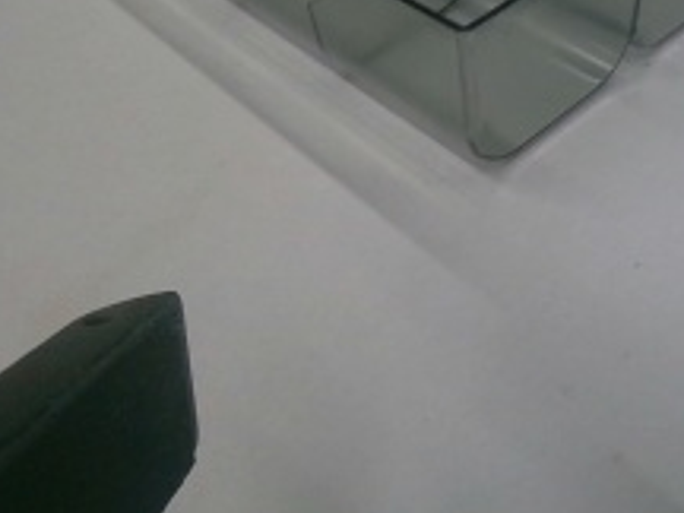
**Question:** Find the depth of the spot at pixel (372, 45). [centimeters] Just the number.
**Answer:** 17.3

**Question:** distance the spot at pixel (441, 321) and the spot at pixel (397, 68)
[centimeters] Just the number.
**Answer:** 6.4

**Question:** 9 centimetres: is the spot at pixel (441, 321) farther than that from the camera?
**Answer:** Yes.

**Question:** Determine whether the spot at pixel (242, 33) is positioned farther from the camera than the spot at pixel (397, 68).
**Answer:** Yes.

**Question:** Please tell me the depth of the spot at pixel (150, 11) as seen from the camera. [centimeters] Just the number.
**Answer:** 24.8

